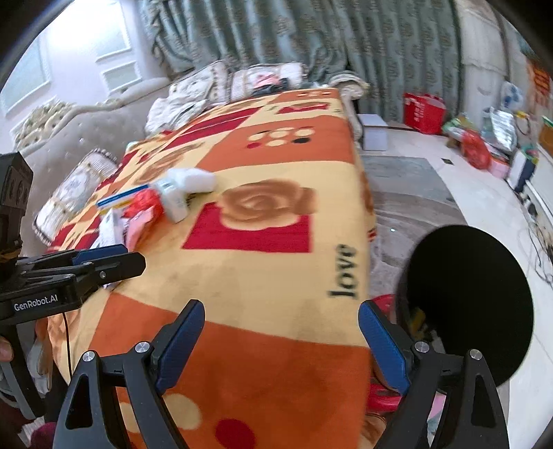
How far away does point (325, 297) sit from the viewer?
170 millimetres

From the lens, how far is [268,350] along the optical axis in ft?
0.50

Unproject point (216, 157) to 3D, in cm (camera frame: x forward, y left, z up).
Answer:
(41.3, 13.1, 18.7)

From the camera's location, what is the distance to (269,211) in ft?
0.84

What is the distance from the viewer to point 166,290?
20.9 centimetres

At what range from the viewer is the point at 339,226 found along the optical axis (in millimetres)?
217

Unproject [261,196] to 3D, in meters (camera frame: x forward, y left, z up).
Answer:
(0.281, 0.023, 0.067)

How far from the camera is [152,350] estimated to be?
0.223ft

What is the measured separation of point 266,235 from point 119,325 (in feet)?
0.69

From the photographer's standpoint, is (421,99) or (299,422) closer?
(299,422)

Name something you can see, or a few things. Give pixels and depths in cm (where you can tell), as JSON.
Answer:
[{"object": "black bin", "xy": [466, 311]}, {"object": "grey rug", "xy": [408, 186], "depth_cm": 95.4}]

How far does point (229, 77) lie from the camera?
1.42 meters

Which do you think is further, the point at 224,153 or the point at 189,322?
the point at 224,153

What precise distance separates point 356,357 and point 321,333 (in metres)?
0.03

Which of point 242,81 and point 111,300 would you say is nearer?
point 111,300

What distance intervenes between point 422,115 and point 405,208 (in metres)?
1.23

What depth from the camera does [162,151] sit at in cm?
61.5

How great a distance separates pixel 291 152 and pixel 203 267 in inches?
9.89
